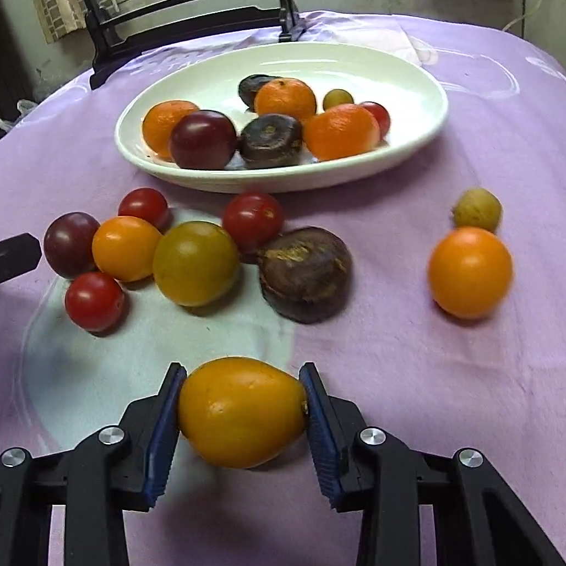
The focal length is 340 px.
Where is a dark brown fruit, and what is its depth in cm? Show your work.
Location: (304, 265)
Edge pixels: (259, 275), (350, 275)
Apparent size = 350 - 259 = 91 px
Physical size ≈ 3.8 cm
Distance = focal length · physical size / apparent size = 340 · 3.8 / 91 = 14.2 cm
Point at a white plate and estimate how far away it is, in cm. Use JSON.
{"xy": [414, 98], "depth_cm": 21.4}
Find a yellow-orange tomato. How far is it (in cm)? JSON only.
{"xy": [124, 243], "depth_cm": 15.8}
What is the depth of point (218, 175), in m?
0.158
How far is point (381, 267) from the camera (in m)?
0.150
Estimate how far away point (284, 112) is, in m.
0.204
